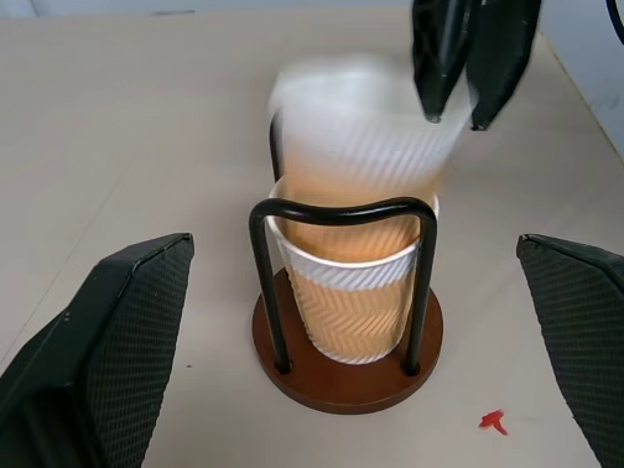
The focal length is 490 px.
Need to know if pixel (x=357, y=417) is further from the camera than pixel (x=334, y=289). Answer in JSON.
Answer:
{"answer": true}
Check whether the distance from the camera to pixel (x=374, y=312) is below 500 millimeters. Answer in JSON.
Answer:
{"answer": true}
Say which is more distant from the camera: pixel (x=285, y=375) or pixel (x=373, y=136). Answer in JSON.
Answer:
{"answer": "pixel (x=285, y=375)"}
